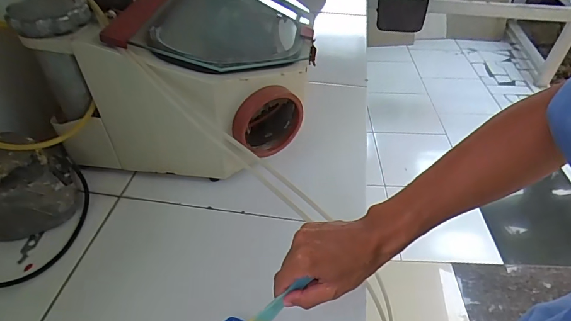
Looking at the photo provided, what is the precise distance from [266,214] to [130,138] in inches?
9.61

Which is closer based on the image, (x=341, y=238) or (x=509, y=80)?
(x=341, y=238)

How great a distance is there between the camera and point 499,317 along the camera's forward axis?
4.269 ft

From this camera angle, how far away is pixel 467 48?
257.0 cm

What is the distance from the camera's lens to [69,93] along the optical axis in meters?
0.555

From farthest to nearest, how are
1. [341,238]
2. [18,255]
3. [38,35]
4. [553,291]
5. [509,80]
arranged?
[509,80] > [553,291] > [18,255] > [38,35] > [341,238]

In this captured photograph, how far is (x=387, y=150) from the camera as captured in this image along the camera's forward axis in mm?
1852

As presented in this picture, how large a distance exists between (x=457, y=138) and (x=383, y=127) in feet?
1.470

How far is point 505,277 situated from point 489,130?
1.255 m

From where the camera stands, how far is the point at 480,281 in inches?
54.11

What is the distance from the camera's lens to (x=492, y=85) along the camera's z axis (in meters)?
2.303

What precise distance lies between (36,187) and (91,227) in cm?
10.0

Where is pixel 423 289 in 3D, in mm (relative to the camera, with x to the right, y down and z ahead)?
(501, 469, 1335)

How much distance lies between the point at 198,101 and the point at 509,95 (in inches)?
90.59

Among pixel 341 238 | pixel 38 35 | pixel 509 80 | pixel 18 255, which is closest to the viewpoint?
pixel 341 238

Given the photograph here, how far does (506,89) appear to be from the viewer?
2.255 m

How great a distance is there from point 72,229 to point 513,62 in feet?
9.084

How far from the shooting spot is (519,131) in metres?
0.362

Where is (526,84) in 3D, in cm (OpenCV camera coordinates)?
(150.5, -47.8, 230.0)

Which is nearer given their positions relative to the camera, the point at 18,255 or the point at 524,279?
the point at 18,255

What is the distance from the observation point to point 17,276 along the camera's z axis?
1.655ft

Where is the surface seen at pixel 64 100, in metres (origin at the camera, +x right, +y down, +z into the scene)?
(-0.338, -0.092, 0.564)

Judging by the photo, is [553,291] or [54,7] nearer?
[54,7]
